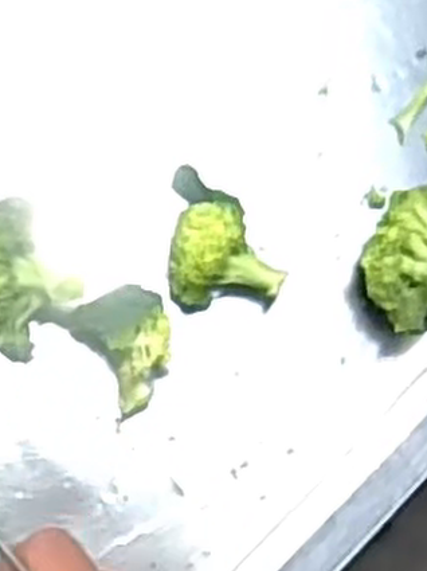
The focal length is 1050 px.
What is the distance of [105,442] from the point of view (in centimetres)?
46.8

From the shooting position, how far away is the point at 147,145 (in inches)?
19.50

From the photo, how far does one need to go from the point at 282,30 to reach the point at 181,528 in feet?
0.780

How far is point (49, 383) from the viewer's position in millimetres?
471

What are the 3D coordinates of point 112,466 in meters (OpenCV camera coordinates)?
(-0.046, 0.082, 0.467)

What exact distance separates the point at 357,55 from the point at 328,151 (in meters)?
0.047

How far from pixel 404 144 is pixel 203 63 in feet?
0.335

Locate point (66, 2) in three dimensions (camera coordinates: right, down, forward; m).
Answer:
(-0.069, -0.132, 0.502)

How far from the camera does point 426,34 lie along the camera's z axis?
1.699 feet

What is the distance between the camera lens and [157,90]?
49.8 cm

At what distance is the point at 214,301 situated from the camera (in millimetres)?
491

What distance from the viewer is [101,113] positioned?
1.611 feet

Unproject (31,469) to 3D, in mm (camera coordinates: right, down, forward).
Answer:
(-81, 82, 461)

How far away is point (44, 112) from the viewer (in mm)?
489

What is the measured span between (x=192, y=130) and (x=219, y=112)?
0.61 inches

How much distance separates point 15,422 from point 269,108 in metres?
0.189

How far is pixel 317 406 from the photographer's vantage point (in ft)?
1.611
